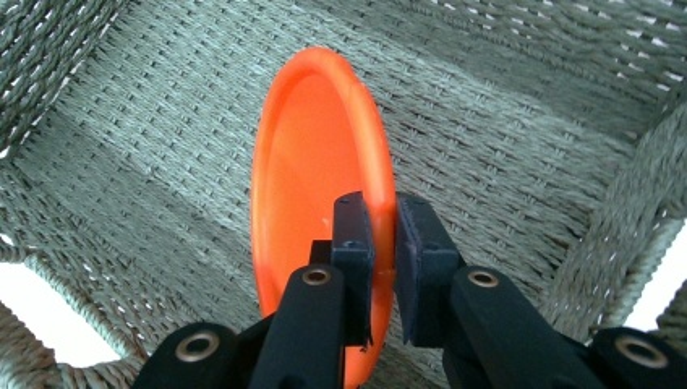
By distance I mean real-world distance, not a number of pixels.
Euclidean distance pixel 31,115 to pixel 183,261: 177 millimeters
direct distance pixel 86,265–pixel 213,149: 104 millimeters
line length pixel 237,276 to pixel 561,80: 231 millimeters
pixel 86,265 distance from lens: 206 millimeters
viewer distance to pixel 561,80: 207 millimeters
